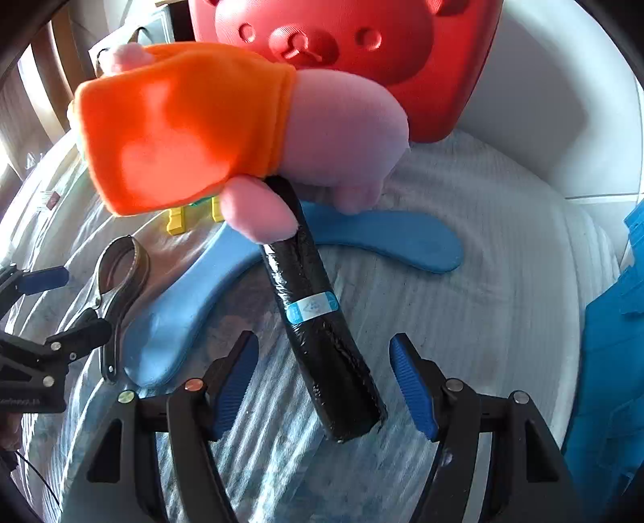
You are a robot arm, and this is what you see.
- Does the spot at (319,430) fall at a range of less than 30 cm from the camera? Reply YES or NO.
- YES.
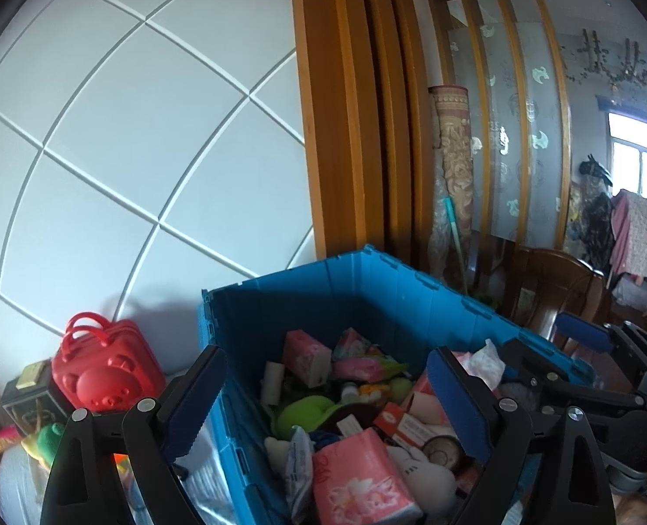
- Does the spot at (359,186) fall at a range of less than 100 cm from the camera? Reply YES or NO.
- YES.
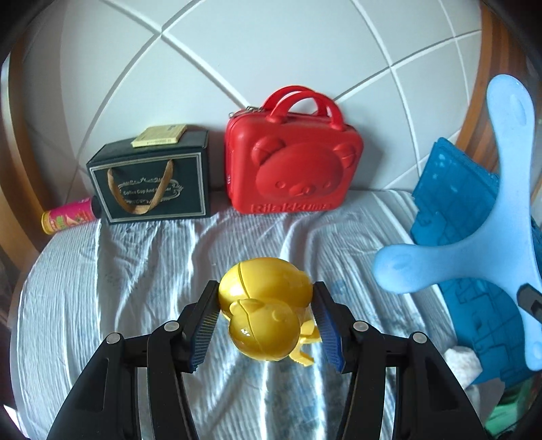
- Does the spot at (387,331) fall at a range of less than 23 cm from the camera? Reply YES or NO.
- NO.
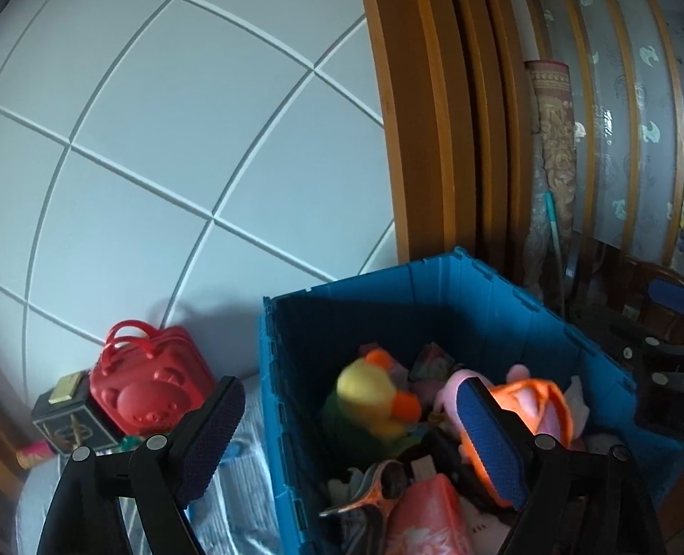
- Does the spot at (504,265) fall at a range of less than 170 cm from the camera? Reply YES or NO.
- YES.
